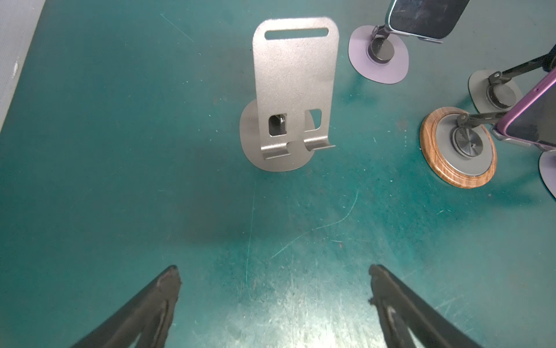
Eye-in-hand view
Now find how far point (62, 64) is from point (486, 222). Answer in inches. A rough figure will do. 19 in.
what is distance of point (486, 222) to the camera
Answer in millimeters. 214 mm.
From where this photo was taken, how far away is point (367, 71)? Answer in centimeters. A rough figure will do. 25 cm.
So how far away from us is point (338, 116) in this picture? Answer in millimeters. 226 mm.
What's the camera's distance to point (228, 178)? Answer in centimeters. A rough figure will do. 19 cm.
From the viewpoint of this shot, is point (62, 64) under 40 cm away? Yes.
